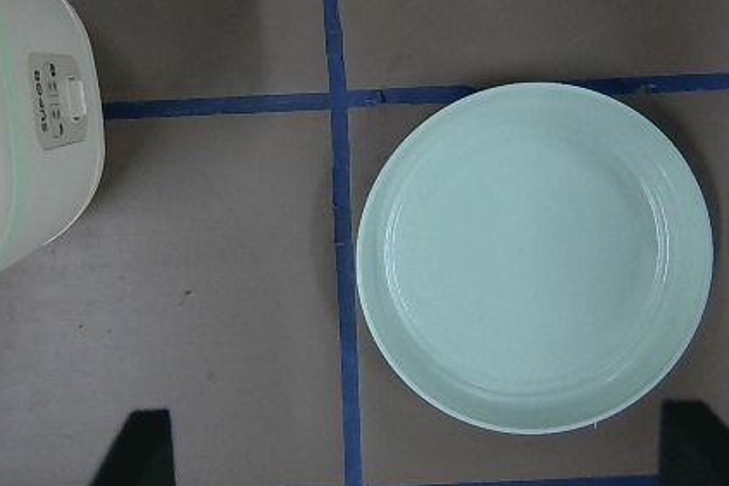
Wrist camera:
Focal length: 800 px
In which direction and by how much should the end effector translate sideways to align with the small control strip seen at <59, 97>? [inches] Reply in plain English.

Should be 5.8 inches to the left.

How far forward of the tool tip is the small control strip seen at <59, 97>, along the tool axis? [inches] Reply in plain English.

Around 8.4 inches to go.

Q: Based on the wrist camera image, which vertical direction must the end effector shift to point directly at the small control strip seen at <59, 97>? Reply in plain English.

Needs to go up.

